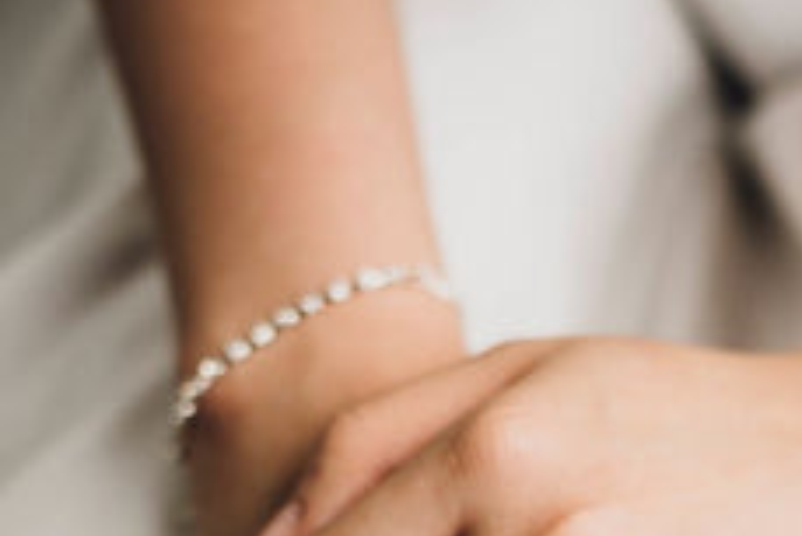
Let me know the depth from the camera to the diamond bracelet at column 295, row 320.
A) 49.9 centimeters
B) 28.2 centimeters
A
